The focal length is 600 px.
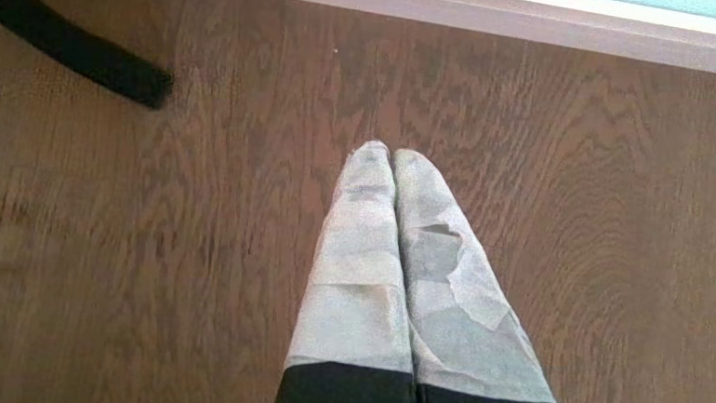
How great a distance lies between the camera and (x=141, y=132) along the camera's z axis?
1.919 ft

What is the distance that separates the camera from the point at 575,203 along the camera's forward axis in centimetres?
59.9

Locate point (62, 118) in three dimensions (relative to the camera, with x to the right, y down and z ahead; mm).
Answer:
(-295, -82, 583)

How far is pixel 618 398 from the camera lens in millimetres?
584

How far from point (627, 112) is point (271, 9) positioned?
1.223 ft

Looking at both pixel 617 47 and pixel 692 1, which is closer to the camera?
pixel 692 1

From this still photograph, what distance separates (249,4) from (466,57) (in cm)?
22.6

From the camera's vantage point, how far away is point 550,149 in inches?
23.70

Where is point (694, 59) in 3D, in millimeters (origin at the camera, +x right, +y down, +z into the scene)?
(333, -141, 601)

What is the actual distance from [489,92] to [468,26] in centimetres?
7.0

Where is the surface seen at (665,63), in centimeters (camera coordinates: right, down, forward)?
(31.2, -13.9, 61.4)

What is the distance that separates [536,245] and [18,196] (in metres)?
0.51

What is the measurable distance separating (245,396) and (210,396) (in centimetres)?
3.3

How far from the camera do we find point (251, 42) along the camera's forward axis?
0.60 meters

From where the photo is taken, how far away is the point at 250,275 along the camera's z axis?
0.58m

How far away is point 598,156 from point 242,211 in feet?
1.17

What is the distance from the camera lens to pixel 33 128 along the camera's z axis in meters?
0.58

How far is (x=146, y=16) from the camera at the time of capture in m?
0.59

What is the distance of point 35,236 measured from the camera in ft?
1.88

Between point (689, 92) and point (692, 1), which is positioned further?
point (689, 92)
